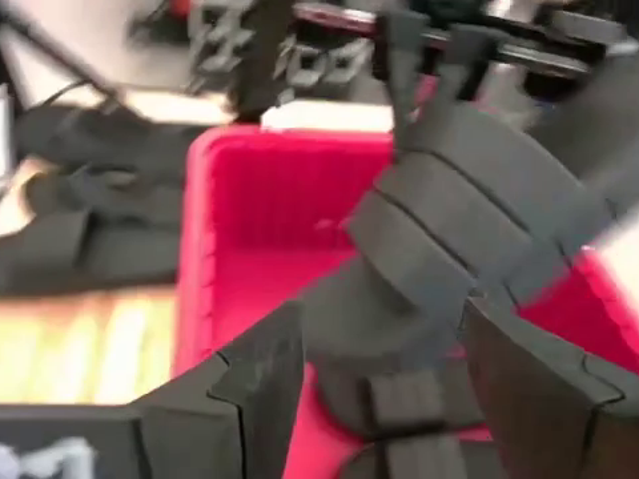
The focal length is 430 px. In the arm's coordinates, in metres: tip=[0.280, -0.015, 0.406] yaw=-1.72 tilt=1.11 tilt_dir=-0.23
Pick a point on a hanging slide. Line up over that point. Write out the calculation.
Hanging slide: pixel (447, 228)
Spot straight below the gripper: below the image
Gap right in the image ≈ 0.050 m
Gap up in the image ≈ 0.087 m
Image right, in the arm's axes = (cos(yaw), sin(yaw)) = (cos(-1.72), sin(-1.72)) = (-0.149, -0.989)
Image up, in the arm's axes = (-sin(yaw), cos(yaw)) = (0.989, -0.149)
Move = gap right × image right + gap up × image up = 0.050 × (-0.149, -0.989) + 0.087 × (0.989, -0.149) = (0.079, -0.062) m
New position = tip + move = (0.280, -0.015) + (0.079, -0.062) = (0.359, -0.077) m
Length of the move = √(0.079² + (-0.062)²) = 0.100 m
Lined up before moving (within 0.02 m)? 0.100 ≥ 0.02, so no
